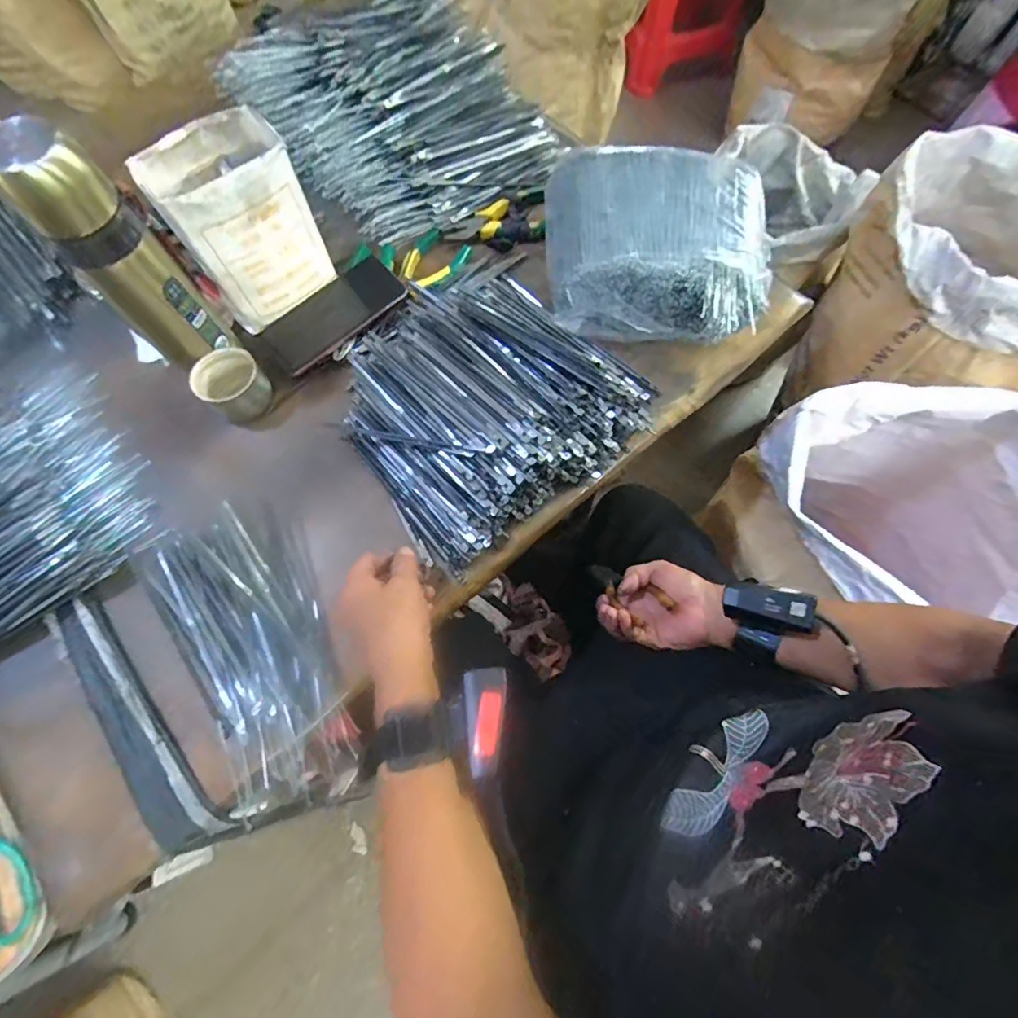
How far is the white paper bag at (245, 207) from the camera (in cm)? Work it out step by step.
Edge pixels: (184, 125), (308, 299)
Physical size ≈ 21.3 cm
Apparent size = √((308 - 184)² + (299 - 125)²) = 214 px
Focal length ≈ 510 px
Depth = focal length × physical size / apparent size = 510 × 21.3 / 214 = 50.8 cm
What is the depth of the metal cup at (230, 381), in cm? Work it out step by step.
Edge pixels: (208, 353), (255, 420)
Physical size ≈ 8.2 cm
Apparent size = √((255 - 208)² + (420 - 353)²) = 82 px
Depth = focal length × physical size / apparent size = 510 × 8.2 / 82 = 51.0 cm
